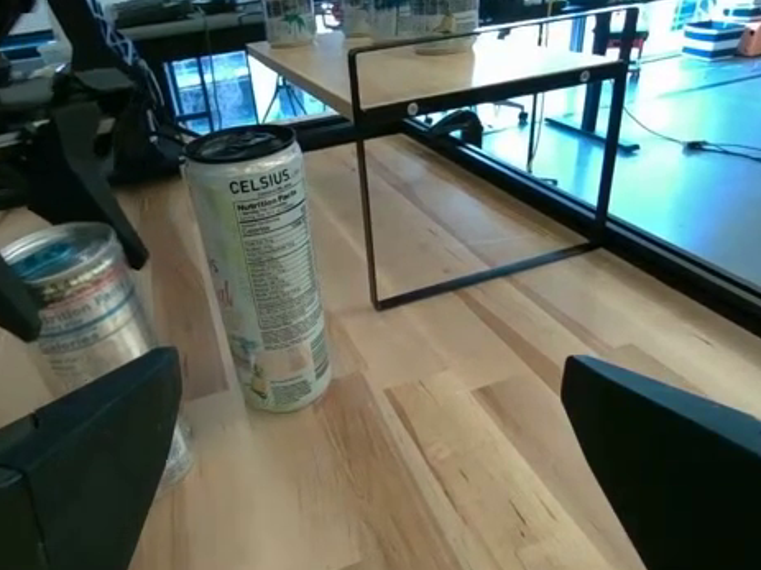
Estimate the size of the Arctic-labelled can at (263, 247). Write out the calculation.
Real size ≈ 15.8 cm
Edge pixels: (234, 128), (303, 404)
Size in the image = sqrt((303 - 234)^2 + (404 - 128)^2) = 284 px
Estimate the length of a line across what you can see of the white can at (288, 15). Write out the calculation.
Real size ≈ 5.4 cm
Edge pixels: (265, 18), (314, 13)
Size in the image = sqrt((314 - 265)^2 + (18 - 13)^2) = 49 px
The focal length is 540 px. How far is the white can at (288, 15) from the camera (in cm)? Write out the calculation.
Depth = focal length * real size / size in the image = 540 * 5.4 / 49 = 59.5 cm
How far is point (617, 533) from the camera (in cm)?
23.3
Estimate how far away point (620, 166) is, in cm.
279.7
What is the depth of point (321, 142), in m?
0.751
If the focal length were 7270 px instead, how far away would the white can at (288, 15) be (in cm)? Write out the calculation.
Depth = focal length * real size / size in the image = 7270 * 5.4 / 49 = 801.2 cm
